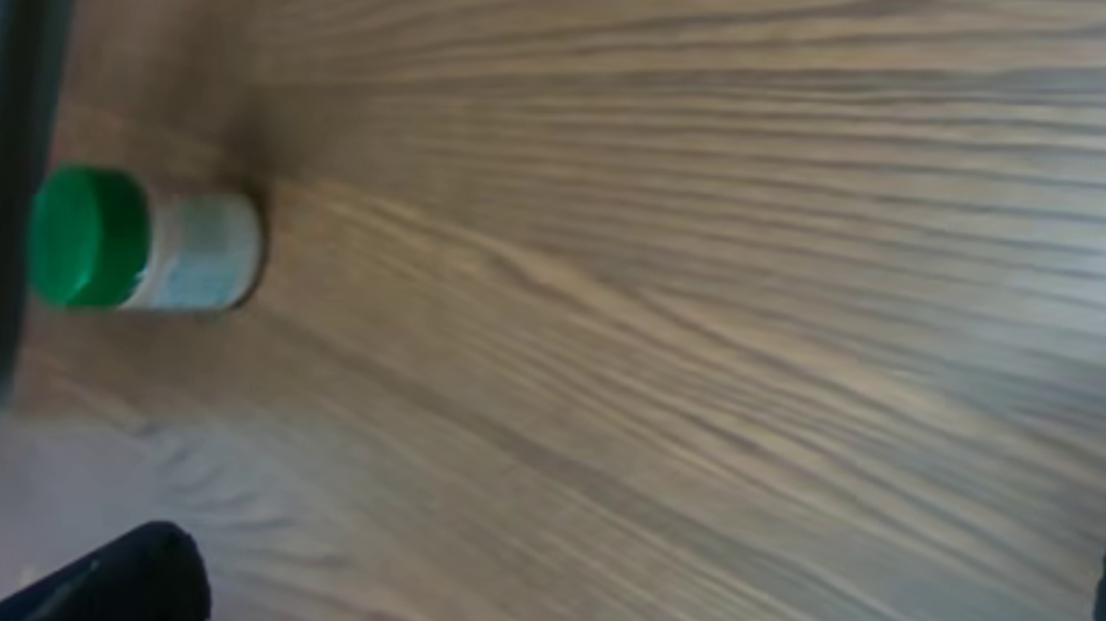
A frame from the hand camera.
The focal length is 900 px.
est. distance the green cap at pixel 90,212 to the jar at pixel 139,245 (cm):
2.5
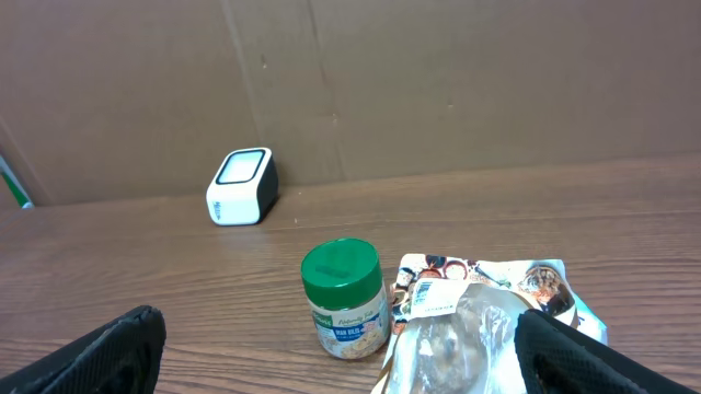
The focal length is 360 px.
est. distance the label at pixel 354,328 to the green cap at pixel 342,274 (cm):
4.7
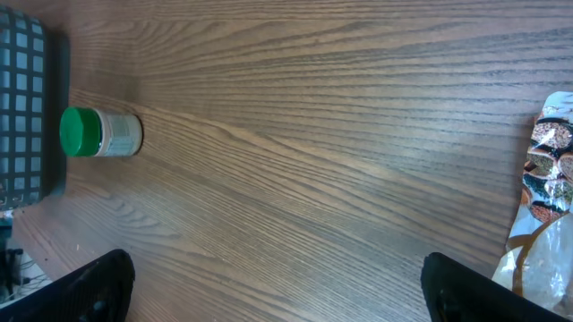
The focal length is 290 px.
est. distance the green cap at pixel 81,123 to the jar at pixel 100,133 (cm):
2.4
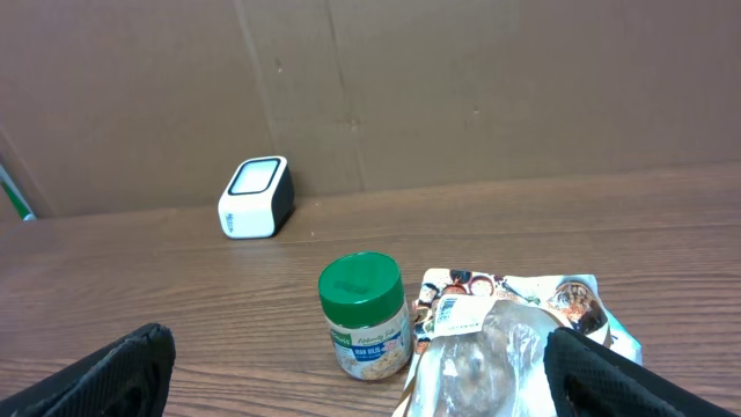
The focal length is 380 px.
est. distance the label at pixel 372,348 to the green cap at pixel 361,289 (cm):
4.7
